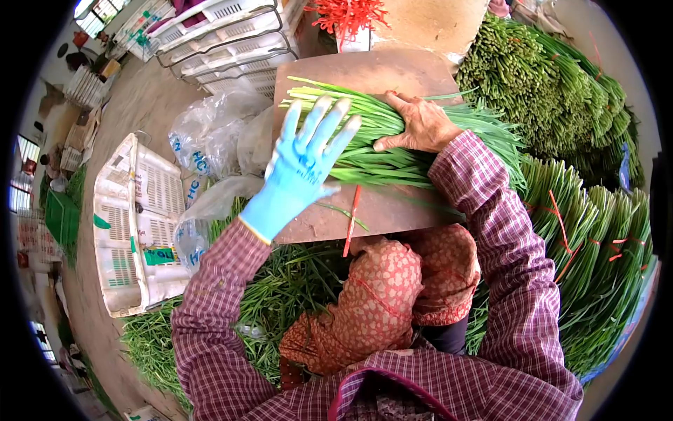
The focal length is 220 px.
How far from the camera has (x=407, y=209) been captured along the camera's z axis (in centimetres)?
35.6

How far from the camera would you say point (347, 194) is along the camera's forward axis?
370 mm

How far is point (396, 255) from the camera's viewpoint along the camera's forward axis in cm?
31.0

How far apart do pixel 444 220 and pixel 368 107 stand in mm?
235

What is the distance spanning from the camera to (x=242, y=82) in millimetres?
656

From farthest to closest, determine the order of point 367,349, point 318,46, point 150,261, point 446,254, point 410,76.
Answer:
point 318,46
point 150,261
point 410,76
point 446,254
point 367,349

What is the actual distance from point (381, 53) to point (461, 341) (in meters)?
0.70

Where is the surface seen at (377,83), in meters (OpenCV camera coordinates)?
(0.084, -0.267, 0.412)

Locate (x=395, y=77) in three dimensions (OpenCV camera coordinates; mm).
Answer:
(128, -287, 411)

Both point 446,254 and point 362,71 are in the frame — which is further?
point 362,71

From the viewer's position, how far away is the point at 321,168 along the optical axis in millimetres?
268

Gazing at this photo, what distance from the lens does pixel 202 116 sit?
1.936ft

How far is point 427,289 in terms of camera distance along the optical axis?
36.3cm

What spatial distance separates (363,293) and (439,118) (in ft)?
0.94

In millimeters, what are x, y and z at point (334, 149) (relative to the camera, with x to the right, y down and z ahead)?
(-5, -69, 256)

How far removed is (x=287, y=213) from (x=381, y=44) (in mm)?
517

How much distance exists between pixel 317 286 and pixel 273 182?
0.42m

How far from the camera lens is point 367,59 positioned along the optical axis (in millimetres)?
423

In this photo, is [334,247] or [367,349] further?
[334,247]

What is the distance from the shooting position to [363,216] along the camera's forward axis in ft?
1.18

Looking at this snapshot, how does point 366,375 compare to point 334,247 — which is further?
point 334,247

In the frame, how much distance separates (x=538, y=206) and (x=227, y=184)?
862mm

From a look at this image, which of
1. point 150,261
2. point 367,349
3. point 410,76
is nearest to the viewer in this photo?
point 367,349
